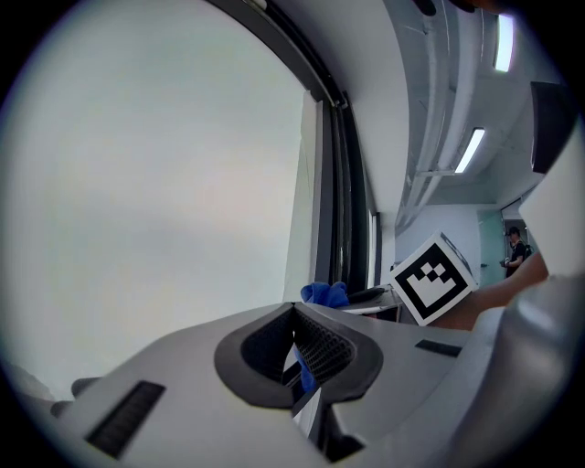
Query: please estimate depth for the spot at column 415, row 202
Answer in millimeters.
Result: 1647 mm, roughly.
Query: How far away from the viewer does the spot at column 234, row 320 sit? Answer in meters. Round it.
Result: About 0.07 m.
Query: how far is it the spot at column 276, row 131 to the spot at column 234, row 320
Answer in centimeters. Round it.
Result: About 34 cm apart.
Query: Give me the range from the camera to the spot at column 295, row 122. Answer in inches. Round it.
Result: Roughly 12 in.
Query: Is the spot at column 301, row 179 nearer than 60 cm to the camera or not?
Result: yes
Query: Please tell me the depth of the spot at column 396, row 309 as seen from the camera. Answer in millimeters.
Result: Roughly 116 mm.
